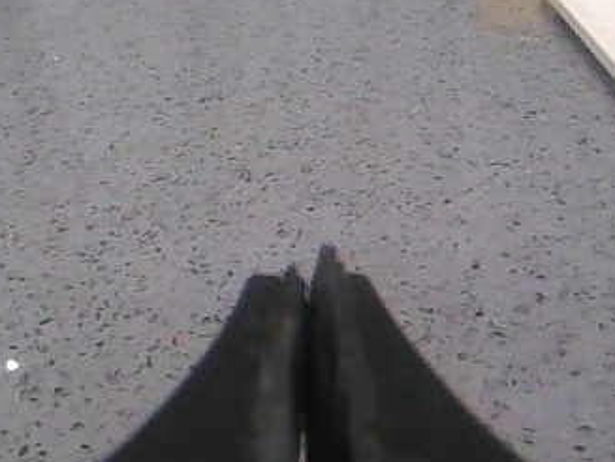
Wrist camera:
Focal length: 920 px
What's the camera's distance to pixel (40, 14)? 453 mm
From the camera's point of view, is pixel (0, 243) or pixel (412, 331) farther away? Pixel (0, 243)
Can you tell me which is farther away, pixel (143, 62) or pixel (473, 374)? Pixel (143, 62)
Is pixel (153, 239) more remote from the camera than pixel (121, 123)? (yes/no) No
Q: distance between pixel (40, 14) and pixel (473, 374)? 325 mm
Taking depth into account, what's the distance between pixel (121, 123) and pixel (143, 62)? 57 mm
